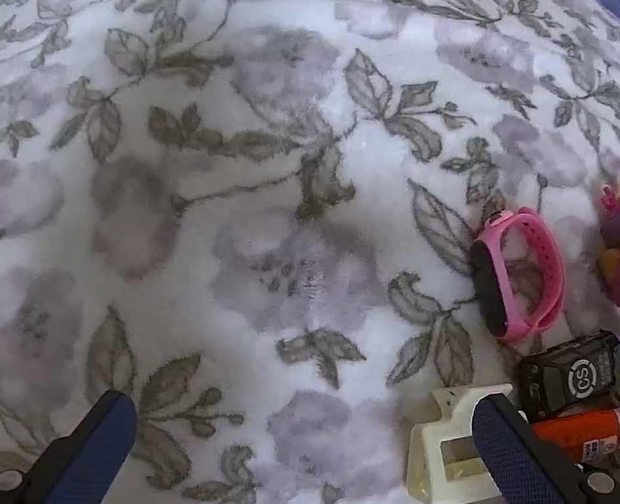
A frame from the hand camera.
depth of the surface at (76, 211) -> 17.4 centimetres
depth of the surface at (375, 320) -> 17.3 centimetres
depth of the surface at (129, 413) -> 10.1 centimetres
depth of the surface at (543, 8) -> 26.6 centimetres
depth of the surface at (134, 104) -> 19.5 centimetres
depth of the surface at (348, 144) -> 19.8 centimetres
